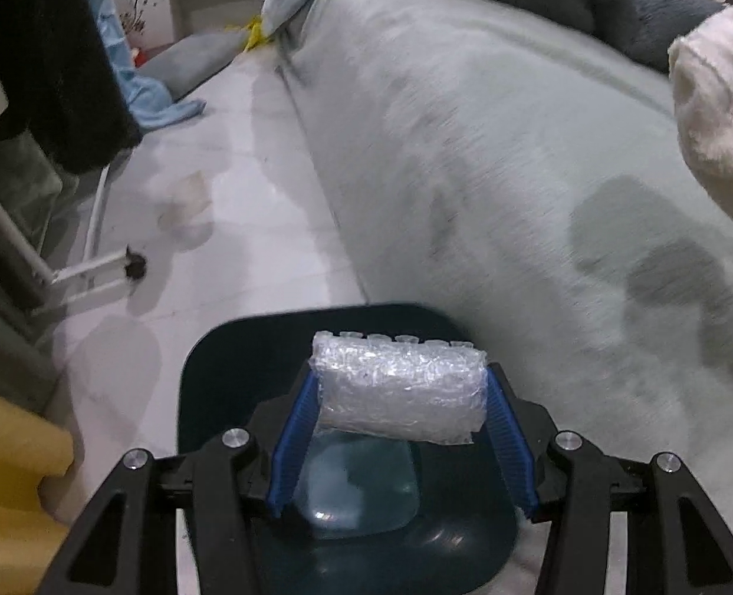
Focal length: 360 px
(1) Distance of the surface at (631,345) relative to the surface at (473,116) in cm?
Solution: 17.0 centimeters
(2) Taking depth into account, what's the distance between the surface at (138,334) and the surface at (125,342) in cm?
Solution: 3.0 centimeters
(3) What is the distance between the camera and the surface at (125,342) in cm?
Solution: 52.8 centimeters
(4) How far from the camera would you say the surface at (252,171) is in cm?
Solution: 74.5 centimeters
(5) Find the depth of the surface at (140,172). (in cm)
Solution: 74.0 centimeters
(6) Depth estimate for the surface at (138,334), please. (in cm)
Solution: 53.7 centimeters
